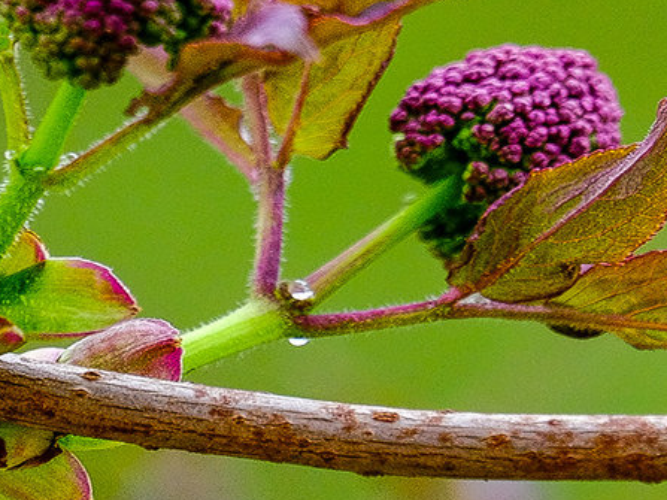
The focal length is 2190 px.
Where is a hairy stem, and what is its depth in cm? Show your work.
Pixel: (264, 191)
Endpoints: (260, 75), (272, 297)
Size in pixels = √((272 - 260)² + (297 - 75)²) = 222 px
Real size ≈ 1.5 cm
Distance = focal length × real size / size in pixels = 2190 × 1.5 / 222 = 14.8 cm
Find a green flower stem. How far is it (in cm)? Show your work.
Pixel: (318, 288)
Endpoints: (182, 370), (458, 199)
Size in pixels = √((458 - 182)² + (370 - 199)²) = 325 px
Real size ≈ 2.0 cm
Distance = focal length × real size / size in pixels = 2190 × 2.0 / 325 = 13.5 cm
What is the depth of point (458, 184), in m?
0.141
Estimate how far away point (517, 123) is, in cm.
13.7
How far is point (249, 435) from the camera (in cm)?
12.7
